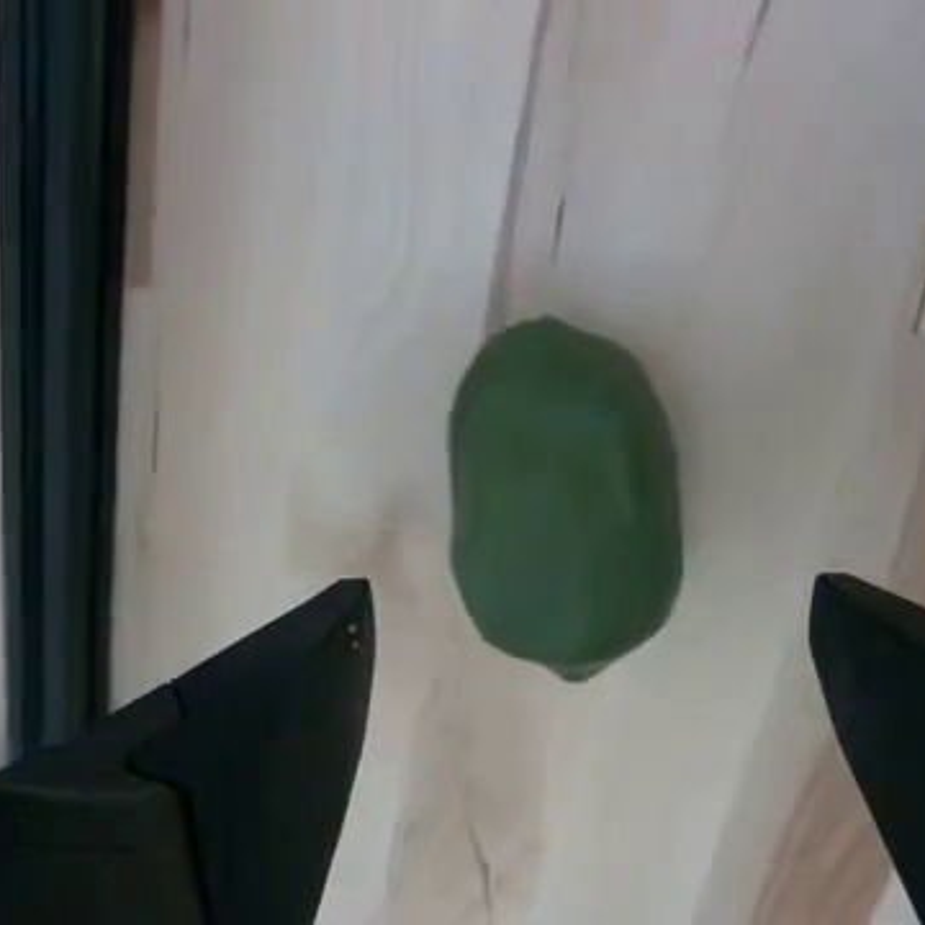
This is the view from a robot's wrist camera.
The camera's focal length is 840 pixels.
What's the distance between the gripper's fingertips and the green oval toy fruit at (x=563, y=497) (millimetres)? About 48 mm
